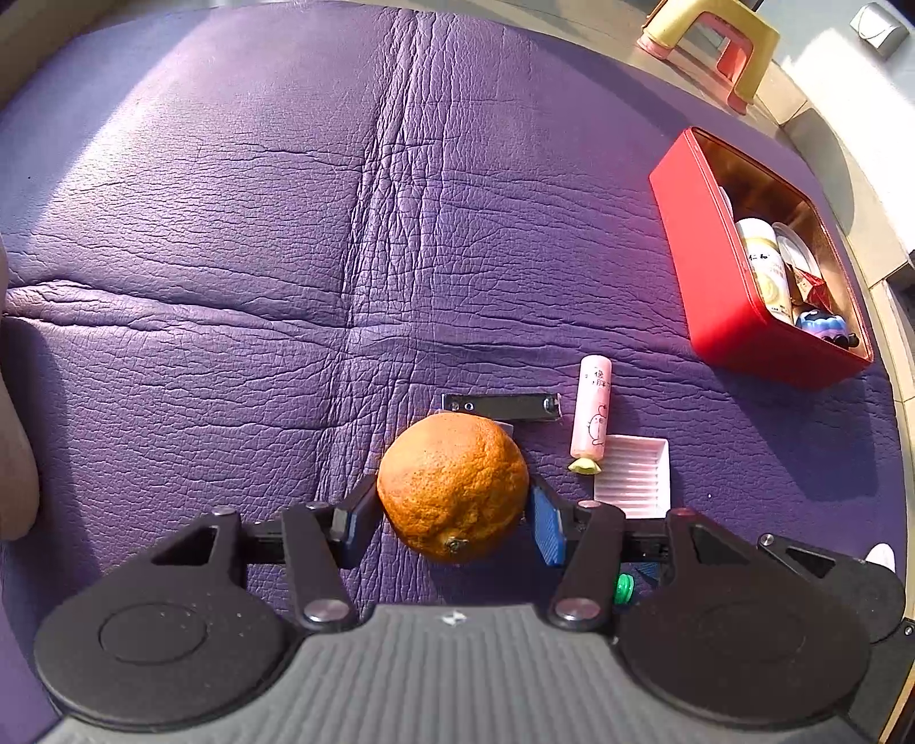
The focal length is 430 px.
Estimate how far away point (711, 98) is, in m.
0.495
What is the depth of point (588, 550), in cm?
8.0
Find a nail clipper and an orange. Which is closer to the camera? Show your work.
Nail clipper: pixel (500, 405), depth ≈ 20.3 cm
Orange: pixel (451, 487), depth ≈ 12.3 cm
Depths: 12.3 < 20.3
Answer: orange
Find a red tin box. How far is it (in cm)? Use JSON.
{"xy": [686, 257], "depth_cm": 25.8}
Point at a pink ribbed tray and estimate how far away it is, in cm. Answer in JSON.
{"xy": [632, 475], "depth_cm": 20.3}
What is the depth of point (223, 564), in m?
0.069
